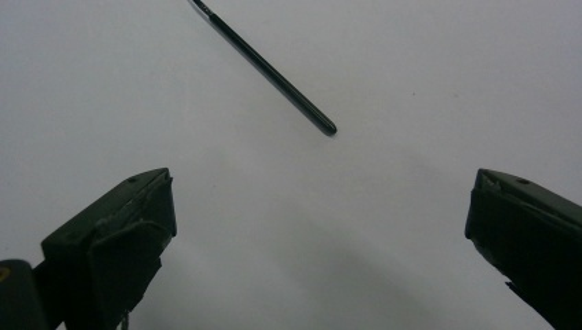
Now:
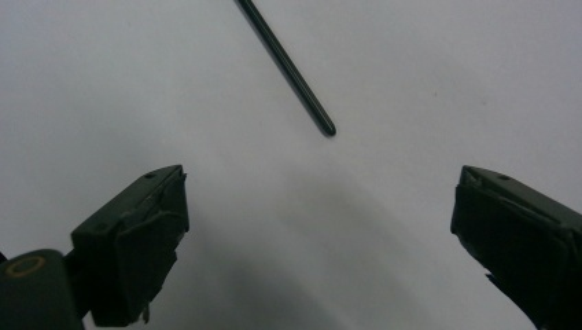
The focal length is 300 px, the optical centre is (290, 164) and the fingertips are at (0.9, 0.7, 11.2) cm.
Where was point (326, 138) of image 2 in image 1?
[327, 137]
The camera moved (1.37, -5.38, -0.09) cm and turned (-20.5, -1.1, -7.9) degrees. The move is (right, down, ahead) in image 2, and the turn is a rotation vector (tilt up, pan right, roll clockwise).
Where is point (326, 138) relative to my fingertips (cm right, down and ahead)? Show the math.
Same point in image 1: (327, 137)
Lens distortion: small
Without the rotation = (327, 137) rotated by (20.5, 1.1, 7.9) degrees = (349, 27)
Shift in y = 27 - 138 = -111 px
Pixels from centre = 27 - 164 = -137 px
Depth = (focal length · move down - pixels from centre · move ahead) / shift = (300 · (-5.38) - (-137) · (-0.09)) / (-111) = (-1614 - 12.33) / (-111) = -1626.33 / (-111) = 14.7 cm
Right of the camera = (x - centre x) · depth / focal length = (326 - 290) · 14.7 / 300 = 1.8 cm
Down from the camera = (y - centre y) · depth / focal length = (138 - 164) · 14.7 / 300 = -1.3 cm
Offset = (right, down, depth) - fingertips = (1.8, -1.3, 14.7) - (0.9, 0.7, 11.2) = (0.9, -2.0, 3.5) cm
If I closed now, would that point be between the fingertips? no
